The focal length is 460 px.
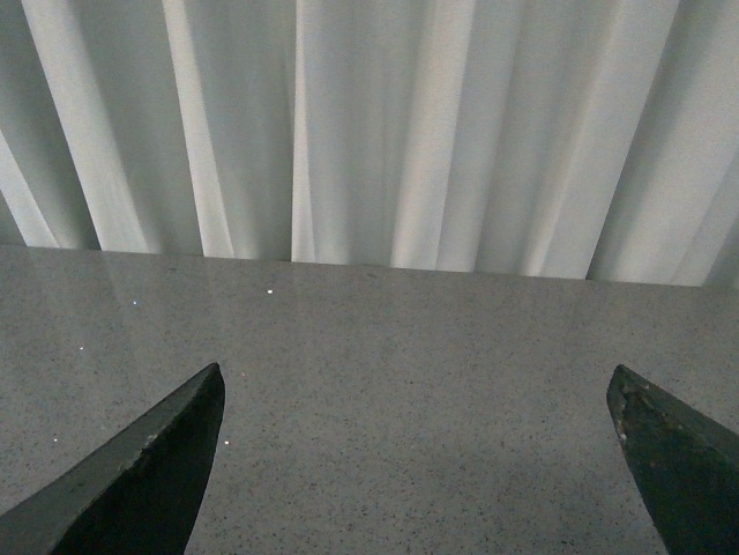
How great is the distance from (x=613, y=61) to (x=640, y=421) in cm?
54.2

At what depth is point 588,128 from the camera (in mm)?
546

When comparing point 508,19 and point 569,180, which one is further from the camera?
point 569,180

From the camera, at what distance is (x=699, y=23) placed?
1.643ft

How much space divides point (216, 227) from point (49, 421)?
32.3cm

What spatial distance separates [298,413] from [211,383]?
14.50 inches

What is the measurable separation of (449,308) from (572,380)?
0.577 feet

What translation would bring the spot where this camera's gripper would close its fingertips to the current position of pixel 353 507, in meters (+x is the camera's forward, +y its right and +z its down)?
(0.260, -0.021, 0.154)

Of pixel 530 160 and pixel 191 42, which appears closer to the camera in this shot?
pixel 191 42

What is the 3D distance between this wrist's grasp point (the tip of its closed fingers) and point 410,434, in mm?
346

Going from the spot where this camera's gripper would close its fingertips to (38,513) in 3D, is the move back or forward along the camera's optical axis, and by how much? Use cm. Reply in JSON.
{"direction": "back", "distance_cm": 4.2}

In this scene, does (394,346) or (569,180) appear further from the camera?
(569,180)

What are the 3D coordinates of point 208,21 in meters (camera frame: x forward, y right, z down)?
(0.495, -0.174, -0.285)

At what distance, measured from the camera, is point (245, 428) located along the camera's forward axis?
0.42 m

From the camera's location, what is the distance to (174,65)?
517mm

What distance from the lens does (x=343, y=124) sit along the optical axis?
56.6cm

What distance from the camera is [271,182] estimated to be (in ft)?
2.12

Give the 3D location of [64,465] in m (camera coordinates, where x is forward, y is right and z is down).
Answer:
(0.382, -0.255, 0.151)

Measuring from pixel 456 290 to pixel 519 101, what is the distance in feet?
0.84

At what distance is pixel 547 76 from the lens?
546 mm

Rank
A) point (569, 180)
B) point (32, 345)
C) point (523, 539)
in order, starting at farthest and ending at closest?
point (569, 180), point (32, 345), point (523, 539)

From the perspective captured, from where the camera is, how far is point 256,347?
523 mm

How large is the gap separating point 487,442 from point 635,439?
355 millimetres

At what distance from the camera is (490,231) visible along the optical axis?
2.194ft

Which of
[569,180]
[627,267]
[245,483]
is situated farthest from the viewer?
[627,267]

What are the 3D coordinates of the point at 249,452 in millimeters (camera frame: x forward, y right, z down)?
(402, -104, 147)

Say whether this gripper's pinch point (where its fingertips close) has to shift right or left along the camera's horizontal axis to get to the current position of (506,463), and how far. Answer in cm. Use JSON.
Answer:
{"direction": "right", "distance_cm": 11.1}
